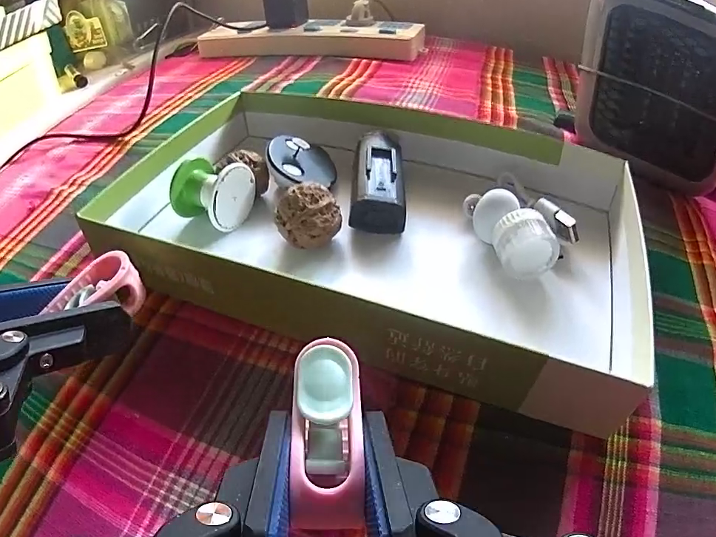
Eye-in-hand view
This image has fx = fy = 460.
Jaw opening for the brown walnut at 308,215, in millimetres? 28
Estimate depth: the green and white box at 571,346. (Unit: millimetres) 163
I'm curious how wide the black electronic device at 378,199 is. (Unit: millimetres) 25
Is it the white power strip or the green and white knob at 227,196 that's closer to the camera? green and white knob
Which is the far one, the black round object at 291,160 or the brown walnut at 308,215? black round object
